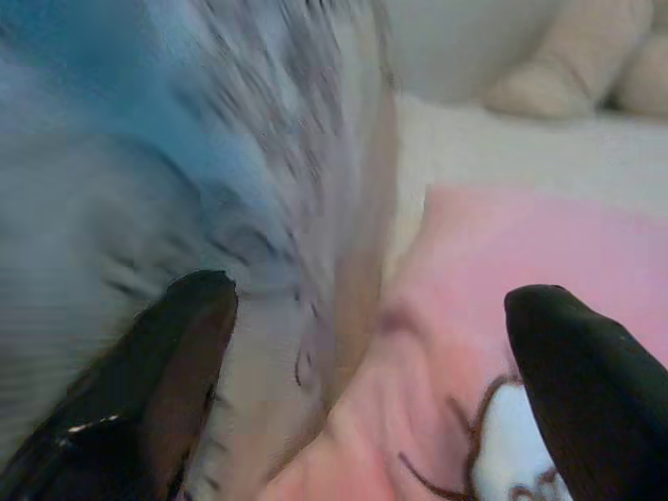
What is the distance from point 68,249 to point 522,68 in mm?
1058

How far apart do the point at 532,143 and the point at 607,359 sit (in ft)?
2.75

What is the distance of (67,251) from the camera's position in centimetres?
7.8

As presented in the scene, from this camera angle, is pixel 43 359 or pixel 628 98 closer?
pixel 43 359

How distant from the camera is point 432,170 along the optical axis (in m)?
0.69

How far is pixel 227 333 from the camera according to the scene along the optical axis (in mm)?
95

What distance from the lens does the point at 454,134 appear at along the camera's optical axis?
32.98 inches

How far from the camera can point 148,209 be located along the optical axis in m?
0.10

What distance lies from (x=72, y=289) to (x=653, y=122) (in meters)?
1.12

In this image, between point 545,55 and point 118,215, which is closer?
point 118,215

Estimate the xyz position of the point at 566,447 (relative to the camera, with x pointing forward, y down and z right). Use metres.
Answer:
(0.076, 0.036, 0.041)

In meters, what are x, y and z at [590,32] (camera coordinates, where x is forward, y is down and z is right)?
(0.882, -0.458, 0.532)

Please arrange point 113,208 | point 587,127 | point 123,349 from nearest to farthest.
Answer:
point 123,349 < point 113,208 < point 587,127

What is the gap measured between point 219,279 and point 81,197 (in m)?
0.03

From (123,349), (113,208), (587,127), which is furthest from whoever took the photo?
(587,127)

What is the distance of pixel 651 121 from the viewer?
903 mm

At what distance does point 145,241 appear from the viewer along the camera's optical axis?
0.316 ft

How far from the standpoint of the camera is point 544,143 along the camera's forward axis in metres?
0.81

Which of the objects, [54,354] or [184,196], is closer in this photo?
[54,354]

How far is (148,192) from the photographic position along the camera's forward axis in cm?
9.7

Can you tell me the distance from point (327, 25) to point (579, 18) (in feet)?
2.81

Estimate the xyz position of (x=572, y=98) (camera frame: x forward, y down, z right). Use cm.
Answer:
(89.3, -32.3, 50.0)
